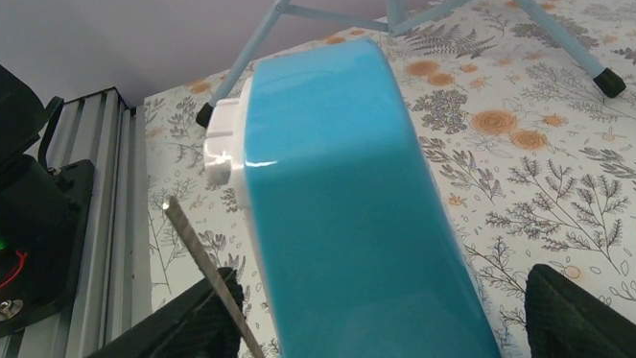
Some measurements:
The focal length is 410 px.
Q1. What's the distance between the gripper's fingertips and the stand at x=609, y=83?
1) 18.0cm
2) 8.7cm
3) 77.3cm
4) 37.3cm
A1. 4

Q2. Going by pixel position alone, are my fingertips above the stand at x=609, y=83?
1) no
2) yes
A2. 1

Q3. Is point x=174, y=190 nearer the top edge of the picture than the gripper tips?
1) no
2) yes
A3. 2

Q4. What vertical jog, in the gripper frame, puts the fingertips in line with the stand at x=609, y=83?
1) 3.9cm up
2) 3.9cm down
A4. 2

